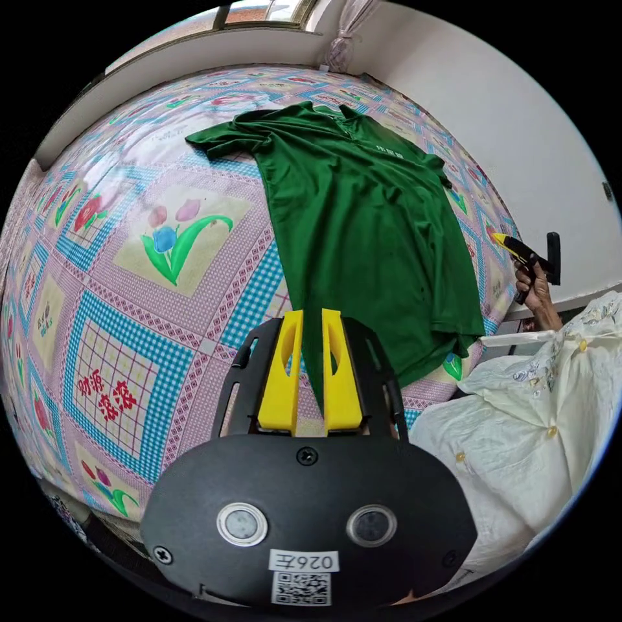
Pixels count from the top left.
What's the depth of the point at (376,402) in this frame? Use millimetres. About 68 mm
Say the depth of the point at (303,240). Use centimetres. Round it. About 25 cm
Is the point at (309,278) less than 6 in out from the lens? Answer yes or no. No
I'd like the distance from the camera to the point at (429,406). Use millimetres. About 295 mm
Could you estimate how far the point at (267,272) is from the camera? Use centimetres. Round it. About 24 cm
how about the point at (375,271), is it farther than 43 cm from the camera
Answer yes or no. No
